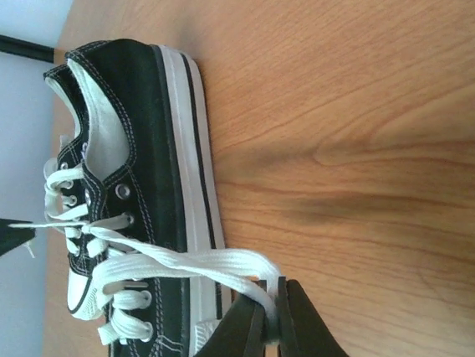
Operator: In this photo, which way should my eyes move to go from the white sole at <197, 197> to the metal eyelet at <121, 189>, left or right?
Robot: left
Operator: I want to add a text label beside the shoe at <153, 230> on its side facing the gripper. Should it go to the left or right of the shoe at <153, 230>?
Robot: right
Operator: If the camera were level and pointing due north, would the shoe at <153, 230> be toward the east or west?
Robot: west
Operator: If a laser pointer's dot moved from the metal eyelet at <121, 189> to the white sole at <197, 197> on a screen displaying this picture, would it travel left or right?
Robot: right
